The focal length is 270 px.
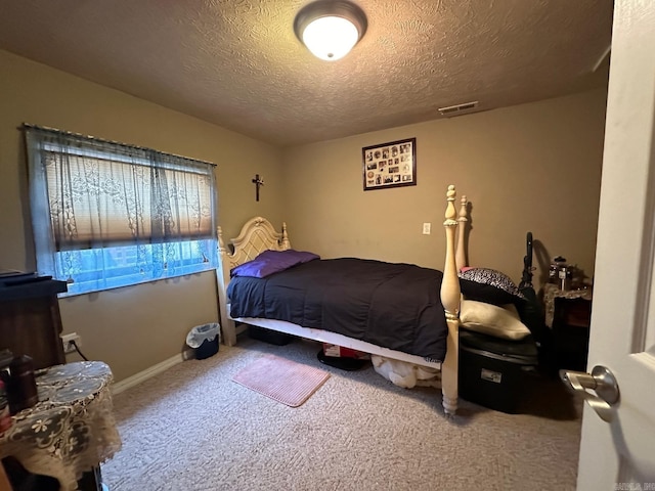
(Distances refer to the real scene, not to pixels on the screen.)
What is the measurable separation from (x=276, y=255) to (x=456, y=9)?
99.4 inches

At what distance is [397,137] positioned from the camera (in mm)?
3152

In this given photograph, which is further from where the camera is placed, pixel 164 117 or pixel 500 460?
pixel 164 117

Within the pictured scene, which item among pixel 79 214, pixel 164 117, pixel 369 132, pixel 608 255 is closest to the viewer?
pixel 608 255

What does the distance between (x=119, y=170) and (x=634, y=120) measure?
8.86 feet

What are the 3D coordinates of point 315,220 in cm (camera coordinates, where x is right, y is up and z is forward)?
(-17, 36, 381)

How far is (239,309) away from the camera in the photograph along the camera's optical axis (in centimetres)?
260

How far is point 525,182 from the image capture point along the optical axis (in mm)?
2611

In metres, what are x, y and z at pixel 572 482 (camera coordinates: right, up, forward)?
(1.19, -1.15, 1.30)

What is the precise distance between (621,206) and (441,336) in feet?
4.45

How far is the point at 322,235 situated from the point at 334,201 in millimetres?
517

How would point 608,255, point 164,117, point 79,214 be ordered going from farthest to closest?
point 164,117
point 79,214
point 608,255

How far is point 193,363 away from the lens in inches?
98.0

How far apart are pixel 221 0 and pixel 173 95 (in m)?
1.19

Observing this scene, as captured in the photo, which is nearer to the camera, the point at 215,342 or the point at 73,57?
the point at 73,57

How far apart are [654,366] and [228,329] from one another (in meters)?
2.96

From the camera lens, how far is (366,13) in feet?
4.56

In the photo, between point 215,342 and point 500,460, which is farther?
point 215,342

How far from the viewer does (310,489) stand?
1.32 metres

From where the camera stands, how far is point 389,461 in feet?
4.76

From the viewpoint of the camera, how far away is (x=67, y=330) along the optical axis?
6.07 ft

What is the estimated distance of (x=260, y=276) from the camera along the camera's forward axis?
2578 millimetres

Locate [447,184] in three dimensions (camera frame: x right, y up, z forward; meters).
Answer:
(1.31, 0.67, 2.94)
